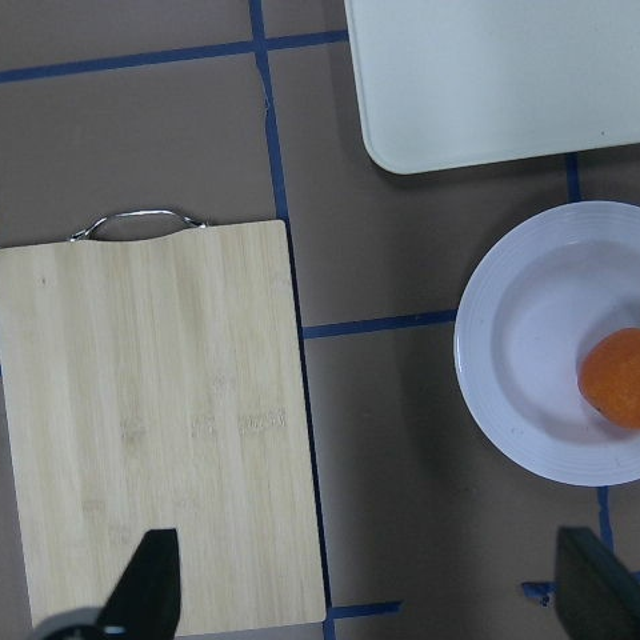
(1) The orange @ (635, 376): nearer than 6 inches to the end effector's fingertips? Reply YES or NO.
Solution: NO
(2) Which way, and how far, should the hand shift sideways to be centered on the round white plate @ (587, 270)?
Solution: Right 8.1 inches
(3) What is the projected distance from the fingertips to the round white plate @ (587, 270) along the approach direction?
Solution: Approx. 13.7 inches
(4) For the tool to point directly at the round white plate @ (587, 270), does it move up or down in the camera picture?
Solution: Up
